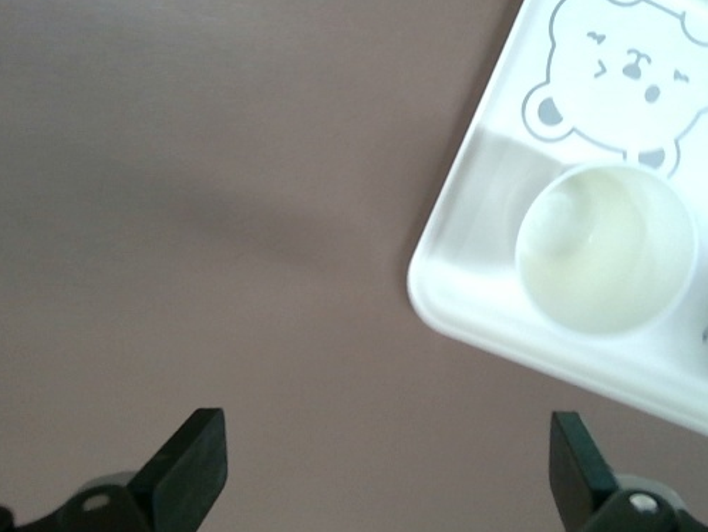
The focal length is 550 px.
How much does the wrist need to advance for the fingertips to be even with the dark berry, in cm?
Not in the image.
Give the pixel coordinates of the cup.
column 606, row 246
